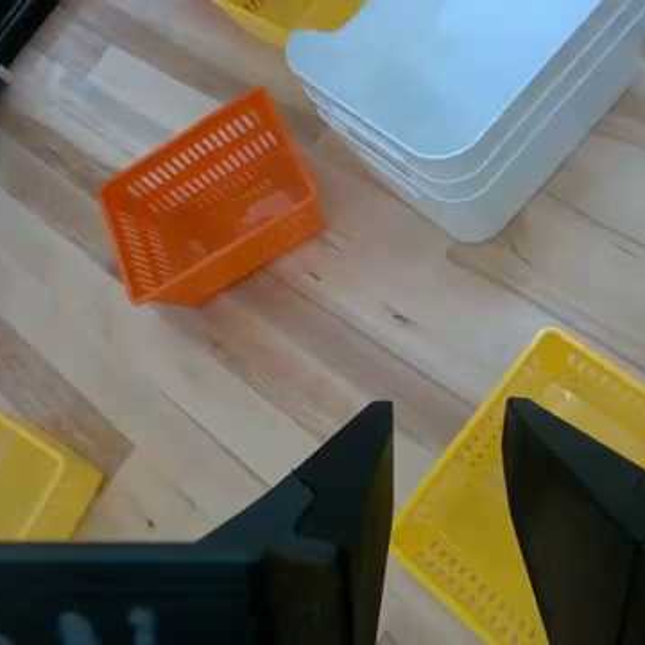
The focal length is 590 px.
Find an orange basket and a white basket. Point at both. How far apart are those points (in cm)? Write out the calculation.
Orange basket: pixel (212, 205), depth ~ 47.3 cm
White basket: pixel (473, 217), depth ~ 37.6 cm
Offset in the image plane ~ 20.0 cm
Depth offset = 47.3 - 37.6 = 9.7 cm
Distance = sqrt(offset in the image plane**2 + depth offset**2) = sqrt(20.0**2 + 9.7**2) = 22.2 cm
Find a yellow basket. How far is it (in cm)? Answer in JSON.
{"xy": [454, 536], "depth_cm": 36.0}
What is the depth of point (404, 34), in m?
0.405
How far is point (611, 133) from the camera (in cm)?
40.9
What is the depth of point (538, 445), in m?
0.086
